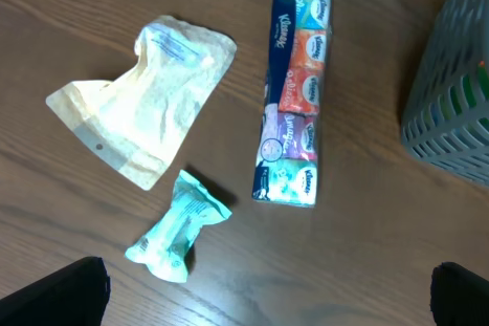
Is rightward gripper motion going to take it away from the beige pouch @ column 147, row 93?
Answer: yes
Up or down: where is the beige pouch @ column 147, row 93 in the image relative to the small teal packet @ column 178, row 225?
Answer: up
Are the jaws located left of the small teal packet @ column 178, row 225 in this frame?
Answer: no
